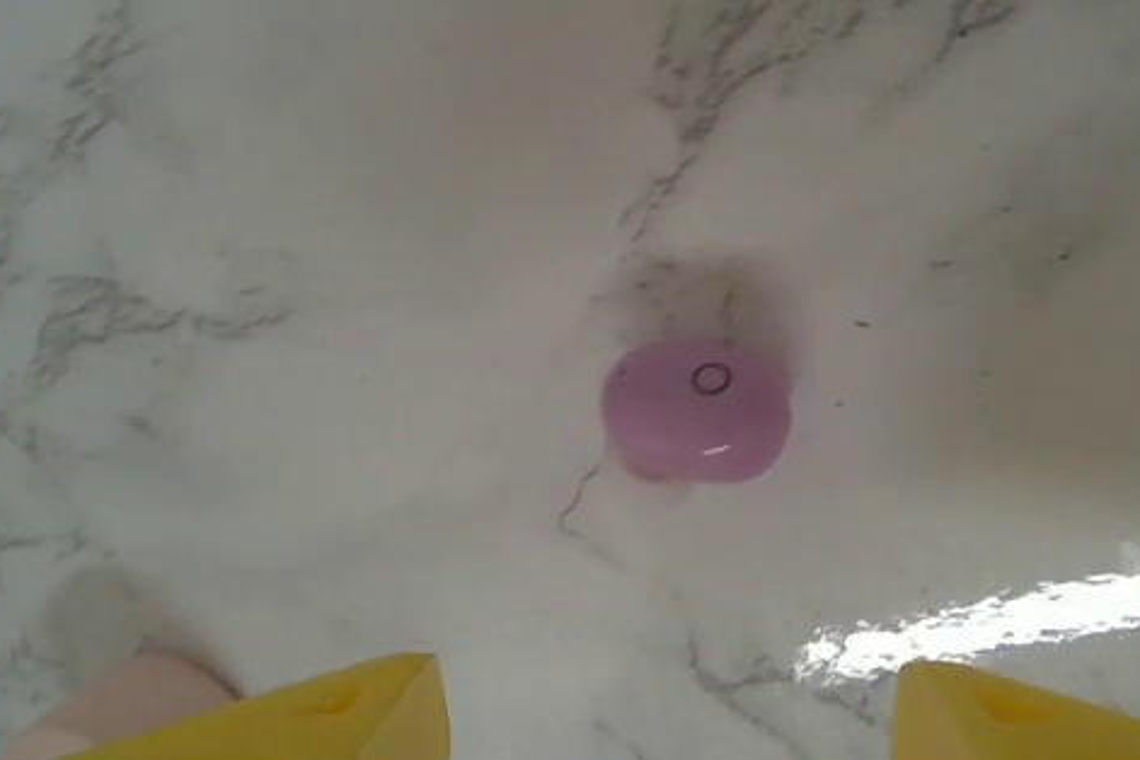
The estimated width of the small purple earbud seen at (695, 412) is 2 cm.
